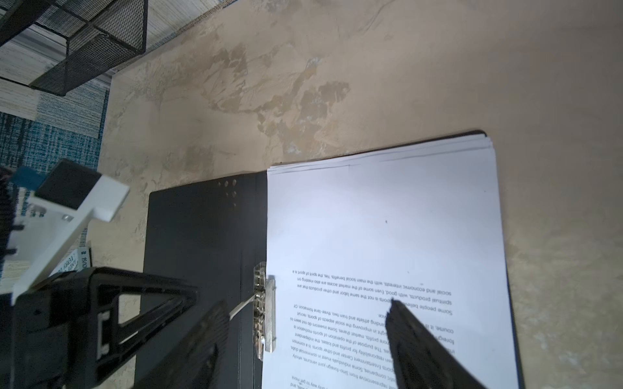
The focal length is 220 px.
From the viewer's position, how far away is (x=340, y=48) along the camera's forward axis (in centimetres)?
24.8

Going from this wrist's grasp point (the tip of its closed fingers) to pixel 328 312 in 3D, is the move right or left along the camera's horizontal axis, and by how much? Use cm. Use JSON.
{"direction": "right", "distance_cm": 2.1}

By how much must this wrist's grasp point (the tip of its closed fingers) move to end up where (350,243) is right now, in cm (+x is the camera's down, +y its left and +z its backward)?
(-0.4, -4.2, -11.8)

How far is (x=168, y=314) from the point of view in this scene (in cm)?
18.7

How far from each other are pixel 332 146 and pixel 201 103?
0.824 ft

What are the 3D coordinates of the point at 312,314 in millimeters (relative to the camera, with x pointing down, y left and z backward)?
(117, -4, -223)

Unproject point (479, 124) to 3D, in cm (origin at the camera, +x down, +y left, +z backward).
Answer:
(-5.1, -13.9, -17.8)

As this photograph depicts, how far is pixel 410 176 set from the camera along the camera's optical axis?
0.196 meters

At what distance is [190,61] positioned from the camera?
1.289ft

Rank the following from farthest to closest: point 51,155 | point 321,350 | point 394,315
point 51,155 → point 321,350 → point 394,315

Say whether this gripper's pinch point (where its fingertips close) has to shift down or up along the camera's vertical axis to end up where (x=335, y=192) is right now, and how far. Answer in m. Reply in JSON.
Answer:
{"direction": "up", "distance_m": 0.050}

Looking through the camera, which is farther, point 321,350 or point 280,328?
point 280,328

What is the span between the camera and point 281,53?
28.9 centimetres

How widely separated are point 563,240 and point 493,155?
0.222 feet

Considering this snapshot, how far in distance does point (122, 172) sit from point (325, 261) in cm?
48.7

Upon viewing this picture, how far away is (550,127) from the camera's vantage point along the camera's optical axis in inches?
6.21

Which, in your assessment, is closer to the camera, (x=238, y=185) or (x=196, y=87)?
(x=238, y=185)

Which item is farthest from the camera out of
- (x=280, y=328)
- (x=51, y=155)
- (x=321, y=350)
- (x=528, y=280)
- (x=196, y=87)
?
(x=51, y=155)

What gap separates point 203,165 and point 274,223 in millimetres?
161

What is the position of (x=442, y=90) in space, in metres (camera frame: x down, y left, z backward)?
(-0.084, -0.119, -0.194)

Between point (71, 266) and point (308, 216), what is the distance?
0.581m

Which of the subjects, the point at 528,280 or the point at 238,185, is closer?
the point at 528,280

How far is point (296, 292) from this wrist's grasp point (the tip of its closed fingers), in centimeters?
14.9

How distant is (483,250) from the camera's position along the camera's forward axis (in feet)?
0.545

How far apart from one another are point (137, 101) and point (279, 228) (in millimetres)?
461

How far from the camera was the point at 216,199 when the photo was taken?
306 mm

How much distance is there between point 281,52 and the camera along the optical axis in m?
0.290
